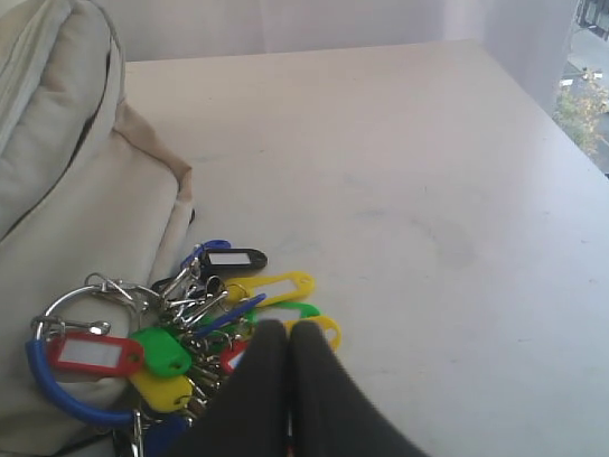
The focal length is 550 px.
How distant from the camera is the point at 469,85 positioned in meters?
0.60

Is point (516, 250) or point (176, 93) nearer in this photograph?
point (516, 250)

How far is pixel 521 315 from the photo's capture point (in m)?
0.34

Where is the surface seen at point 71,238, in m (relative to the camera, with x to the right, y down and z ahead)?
(-0.141, 0.006, 0.331)

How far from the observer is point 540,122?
528mm

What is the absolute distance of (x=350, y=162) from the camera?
48.3 centimetres

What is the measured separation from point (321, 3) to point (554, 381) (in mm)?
580

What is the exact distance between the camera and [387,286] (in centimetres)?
36.2

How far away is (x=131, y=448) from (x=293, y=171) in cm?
27.1

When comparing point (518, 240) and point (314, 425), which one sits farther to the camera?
point (518, 240)

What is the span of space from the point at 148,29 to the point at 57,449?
0.60 m

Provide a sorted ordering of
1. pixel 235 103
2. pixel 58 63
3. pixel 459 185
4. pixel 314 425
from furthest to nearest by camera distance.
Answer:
pixel 235 103, pixel 459 185, pixel 58 63, pixel 314 425

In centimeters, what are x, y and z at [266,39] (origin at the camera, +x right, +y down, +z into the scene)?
(-5.1, -25.8, 75.1)

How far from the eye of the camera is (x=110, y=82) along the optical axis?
0.31m

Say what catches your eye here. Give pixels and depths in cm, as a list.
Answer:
- key tags (161,355): 29.4 cm

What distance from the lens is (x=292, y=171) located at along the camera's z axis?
47.4 centimetres

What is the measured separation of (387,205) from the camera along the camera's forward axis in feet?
1.42

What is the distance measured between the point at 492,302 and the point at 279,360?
0.28 metres
